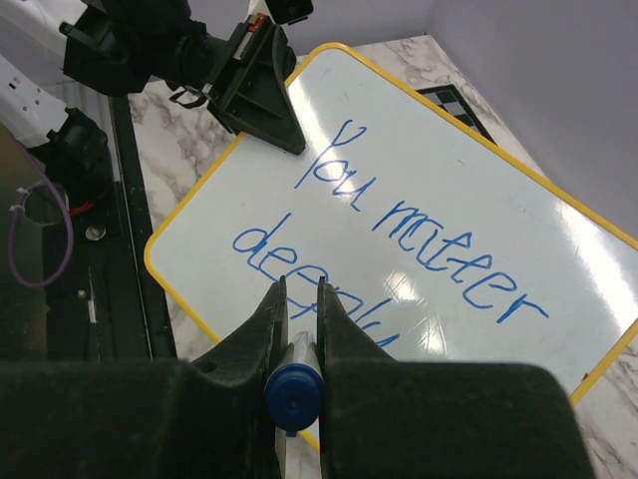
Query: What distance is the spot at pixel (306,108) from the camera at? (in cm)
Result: 35.7 cm
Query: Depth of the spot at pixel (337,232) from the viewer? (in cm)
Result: 33.1 cm
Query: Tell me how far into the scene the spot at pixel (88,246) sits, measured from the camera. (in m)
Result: 0.596 m
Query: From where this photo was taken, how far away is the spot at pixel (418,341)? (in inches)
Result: 11.8 in
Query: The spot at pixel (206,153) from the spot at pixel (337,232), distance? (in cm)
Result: 46.5 cm
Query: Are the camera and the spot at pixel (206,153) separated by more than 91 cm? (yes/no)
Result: No
